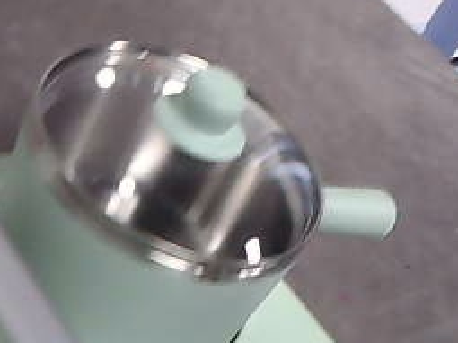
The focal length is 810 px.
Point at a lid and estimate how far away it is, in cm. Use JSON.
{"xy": [157, 144], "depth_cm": 39.3}
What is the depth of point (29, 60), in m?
0.65
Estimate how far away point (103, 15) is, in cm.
74.1
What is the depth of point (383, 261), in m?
0.68
